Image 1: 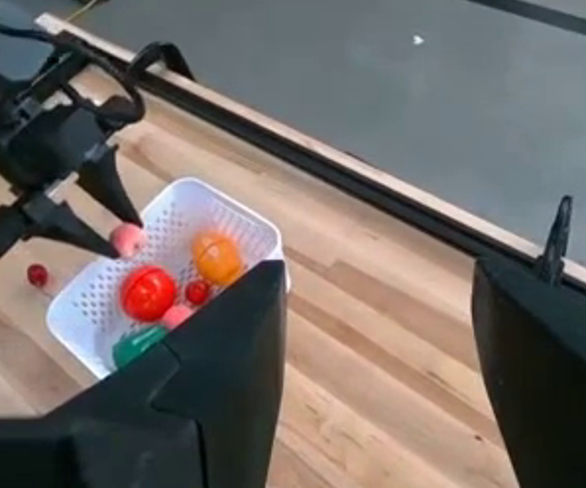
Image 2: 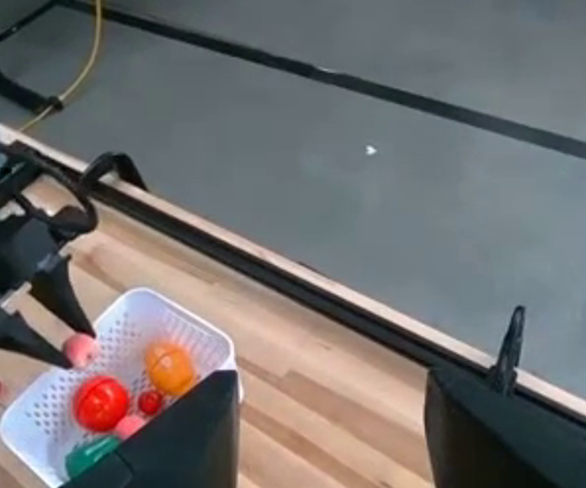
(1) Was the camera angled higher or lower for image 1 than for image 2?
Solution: Lower
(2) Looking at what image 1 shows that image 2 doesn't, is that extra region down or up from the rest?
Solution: Down
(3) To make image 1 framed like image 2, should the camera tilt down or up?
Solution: Up
